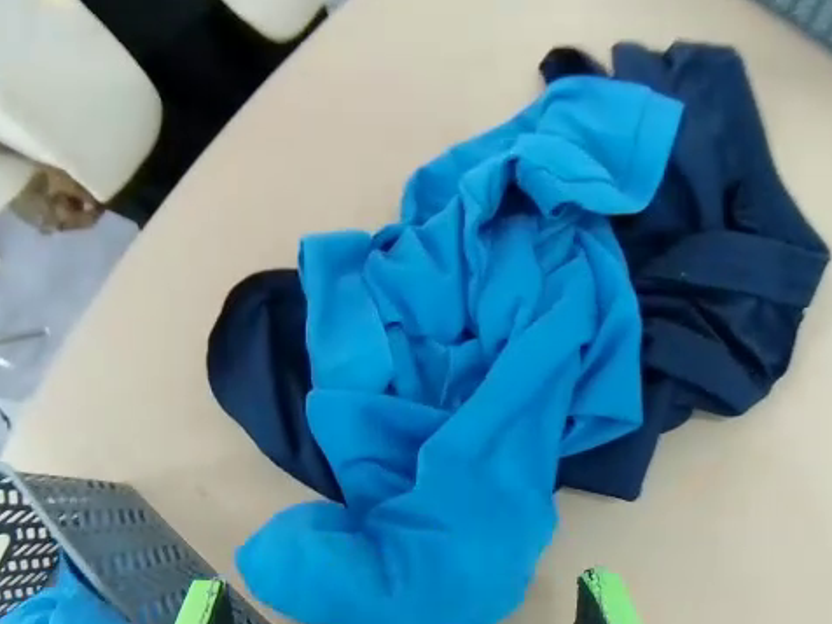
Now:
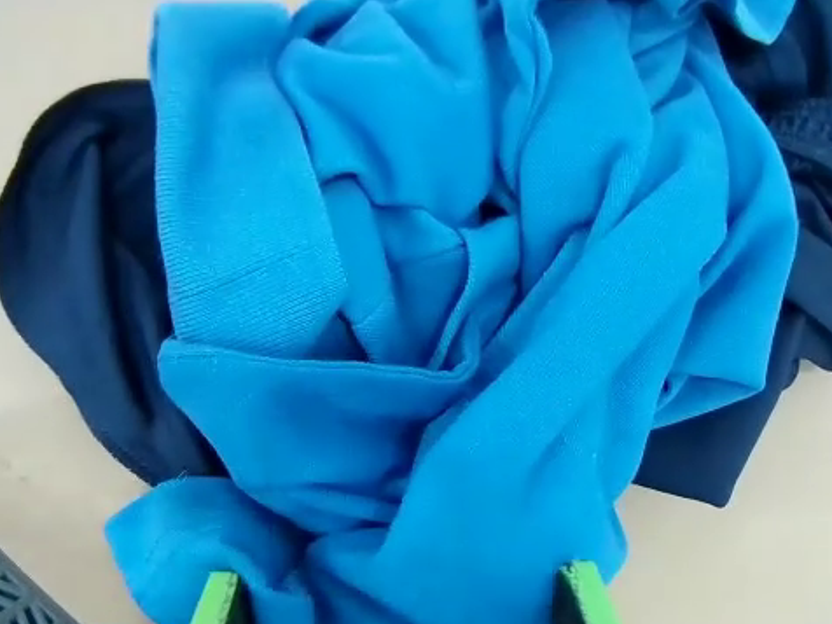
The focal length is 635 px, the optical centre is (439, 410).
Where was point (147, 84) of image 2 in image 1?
[296, 273]
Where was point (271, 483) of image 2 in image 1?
[359, 467]
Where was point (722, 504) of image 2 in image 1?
[632, 499]
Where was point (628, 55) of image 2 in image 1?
[530, 246]
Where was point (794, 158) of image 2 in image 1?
[664, 280]
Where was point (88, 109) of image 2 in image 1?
[260, 285]
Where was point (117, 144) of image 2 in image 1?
[280, 306]
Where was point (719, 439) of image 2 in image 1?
[624, 456]
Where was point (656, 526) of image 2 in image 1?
[614, 529]
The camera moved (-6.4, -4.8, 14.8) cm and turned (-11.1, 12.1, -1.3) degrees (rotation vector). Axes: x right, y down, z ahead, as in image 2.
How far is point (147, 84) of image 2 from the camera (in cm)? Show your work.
Same point in image 1: (296, 273)
Lens distortion: too large to triangulate
Estimated depth ~ 19.6 cm
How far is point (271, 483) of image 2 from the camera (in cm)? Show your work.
Same point in image 1: (359, 467)
Lens distortion: small
With the camera's turn undone = (359, 467) rotated by (11.1, -12.1, 1.3) degrees = (216, 339)
Disparity in y = 339 - 483 = -144 px
Pixels from centre = 339 - 410 = -71 px
Depth = (focal length * move down - pixels from centre * move ahead) / disparity = (635 * (-4.8) - (-71) * 14.8) / (-144) = (-3048 - (-1050.8)) / (-144) = -1997.2 / (-144) = 13.9 cm
